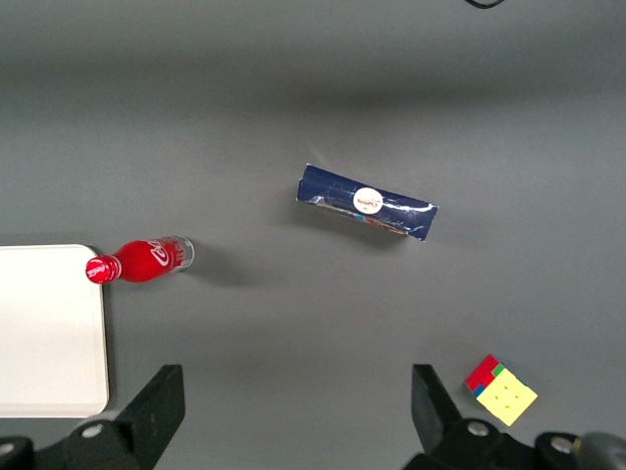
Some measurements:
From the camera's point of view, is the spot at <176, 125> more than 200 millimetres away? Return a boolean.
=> True
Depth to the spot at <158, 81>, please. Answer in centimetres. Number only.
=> 57.3
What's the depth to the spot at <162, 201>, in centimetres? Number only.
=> 58.2
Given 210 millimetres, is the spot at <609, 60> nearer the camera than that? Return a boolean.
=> False
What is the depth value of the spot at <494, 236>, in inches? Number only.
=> 21.5
